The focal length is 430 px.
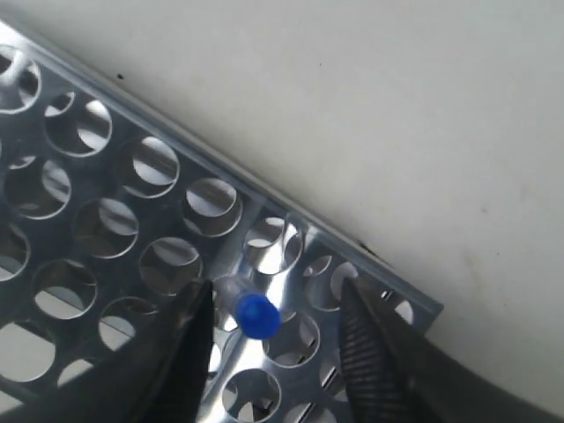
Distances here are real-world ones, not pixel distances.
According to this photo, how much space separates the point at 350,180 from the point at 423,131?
0.05 m

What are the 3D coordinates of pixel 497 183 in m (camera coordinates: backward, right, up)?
(-0.257, 0.127, 0.006)

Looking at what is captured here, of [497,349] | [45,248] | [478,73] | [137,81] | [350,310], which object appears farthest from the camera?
[497,349]

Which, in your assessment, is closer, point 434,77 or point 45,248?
point 45,248

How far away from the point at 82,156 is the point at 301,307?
0.306 ft

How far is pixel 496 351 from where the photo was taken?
10.69 inches

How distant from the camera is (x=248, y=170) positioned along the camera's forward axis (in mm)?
238

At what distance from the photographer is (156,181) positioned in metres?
0.15

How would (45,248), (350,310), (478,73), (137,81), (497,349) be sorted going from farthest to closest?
(497,349) → (478,73) → (137,81) → (45,248) → (350,310)

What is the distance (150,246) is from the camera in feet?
0.51

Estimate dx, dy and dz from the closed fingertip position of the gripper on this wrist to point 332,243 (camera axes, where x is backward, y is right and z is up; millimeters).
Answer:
(-39, 20, 13)

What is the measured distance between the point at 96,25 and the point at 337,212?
160 mm

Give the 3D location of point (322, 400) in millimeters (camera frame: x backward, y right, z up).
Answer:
(-166, 16, -79)

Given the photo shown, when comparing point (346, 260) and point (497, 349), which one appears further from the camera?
point (497, 349)

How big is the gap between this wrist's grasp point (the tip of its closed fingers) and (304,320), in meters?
0.05

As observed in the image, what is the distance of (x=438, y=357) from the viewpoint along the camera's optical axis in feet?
0.26

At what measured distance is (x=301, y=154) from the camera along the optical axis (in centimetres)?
24.1

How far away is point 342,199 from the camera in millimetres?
247

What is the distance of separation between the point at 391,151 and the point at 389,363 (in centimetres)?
18.2

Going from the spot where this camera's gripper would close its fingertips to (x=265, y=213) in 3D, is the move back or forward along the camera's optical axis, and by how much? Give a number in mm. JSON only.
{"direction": "forward", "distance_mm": 35}

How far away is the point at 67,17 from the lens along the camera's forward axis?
0.22 m

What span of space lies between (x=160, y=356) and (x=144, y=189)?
85 millimetres

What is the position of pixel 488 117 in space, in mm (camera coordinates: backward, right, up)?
(-251, 119, 44)

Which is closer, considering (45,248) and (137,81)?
(45,248)

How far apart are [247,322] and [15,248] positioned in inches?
3.51

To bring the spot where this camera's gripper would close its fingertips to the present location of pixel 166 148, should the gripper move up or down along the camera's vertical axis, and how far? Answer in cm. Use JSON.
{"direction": "up", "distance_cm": 4.8}

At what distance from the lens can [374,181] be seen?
0.25 meters
